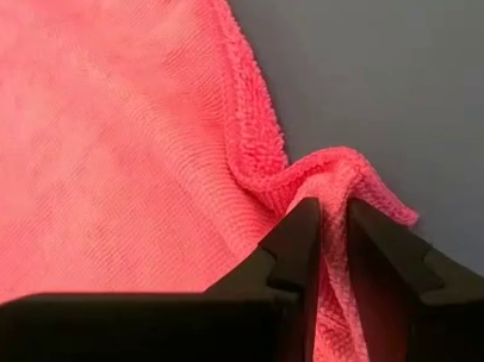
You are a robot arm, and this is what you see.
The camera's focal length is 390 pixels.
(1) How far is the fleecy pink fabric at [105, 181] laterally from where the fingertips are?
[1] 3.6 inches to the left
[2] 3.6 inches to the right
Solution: 1
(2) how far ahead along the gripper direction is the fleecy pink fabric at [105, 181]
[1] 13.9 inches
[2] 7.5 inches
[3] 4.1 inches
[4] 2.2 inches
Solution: 4
